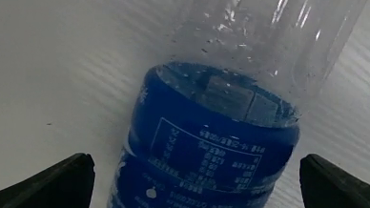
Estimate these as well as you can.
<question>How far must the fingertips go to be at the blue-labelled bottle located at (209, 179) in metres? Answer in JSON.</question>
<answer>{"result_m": 0.027}</answer>
